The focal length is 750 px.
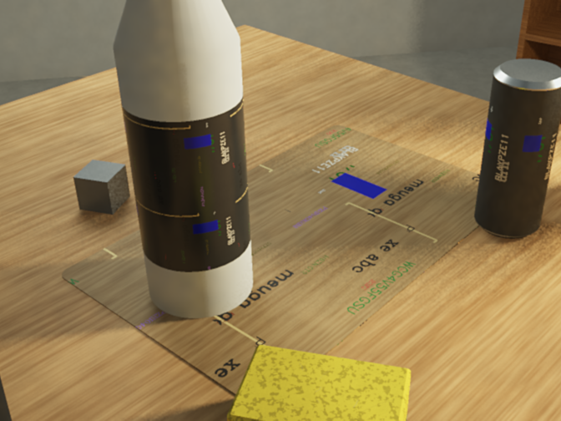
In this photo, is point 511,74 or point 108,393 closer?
point 108,393

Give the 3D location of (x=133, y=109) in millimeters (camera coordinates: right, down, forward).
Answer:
(-88, -60, 450)

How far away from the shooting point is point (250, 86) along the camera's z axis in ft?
2.86

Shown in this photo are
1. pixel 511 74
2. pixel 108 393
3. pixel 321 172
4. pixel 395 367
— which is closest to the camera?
pixel 395 367

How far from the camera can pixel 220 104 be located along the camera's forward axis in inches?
17.69

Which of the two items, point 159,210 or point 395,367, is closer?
point 395,367

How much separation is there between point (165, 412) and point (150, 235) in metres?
0.12

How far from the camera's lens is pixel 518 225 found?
584 millimetres

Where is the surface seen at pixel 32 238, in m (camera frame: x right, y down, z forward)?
(-0.200, 0.023, 0.615)

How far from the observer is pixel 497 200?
0.58 metres

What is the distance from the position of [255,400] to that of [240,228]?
0.14m

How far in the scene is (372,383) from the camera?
412 millimetres

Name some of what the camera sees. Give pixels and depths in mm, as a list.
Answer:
- cube [102, 186]: 629 mm
- can [519, 146]: 549 mm

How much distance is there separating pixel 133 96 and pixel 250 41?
1.906ft

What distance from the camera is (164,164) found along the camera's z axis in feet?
1.51

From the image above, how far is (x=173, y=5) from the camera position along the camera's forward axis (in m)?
0.42

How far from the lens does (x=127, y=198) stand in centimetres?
66.3

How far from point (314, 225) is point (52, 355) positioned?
23.0 cm
